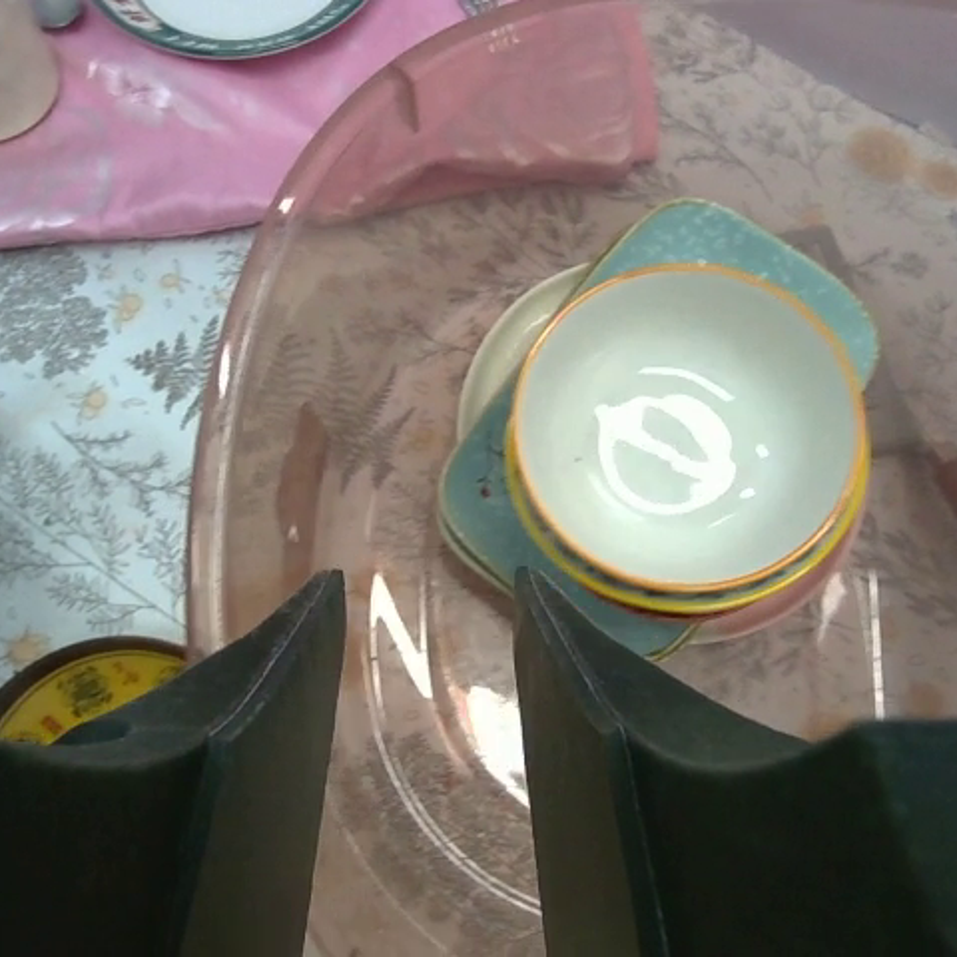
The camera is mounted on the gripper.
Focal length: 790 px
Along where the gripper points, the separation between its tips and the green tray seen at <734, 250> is 260 mm.
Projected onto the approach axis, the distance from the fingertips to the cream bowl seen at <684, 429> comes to 106 mm.
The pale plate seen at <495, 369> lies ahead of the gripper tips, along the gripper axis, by 230 mm.
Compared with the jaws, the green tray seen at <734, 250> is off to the right.
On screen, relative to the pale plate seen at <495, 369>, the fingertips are lower.
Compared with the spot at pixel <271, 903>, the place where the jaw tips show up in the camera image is higher.
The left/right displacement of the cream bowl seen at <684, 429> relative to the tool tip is 86 mm to the right.
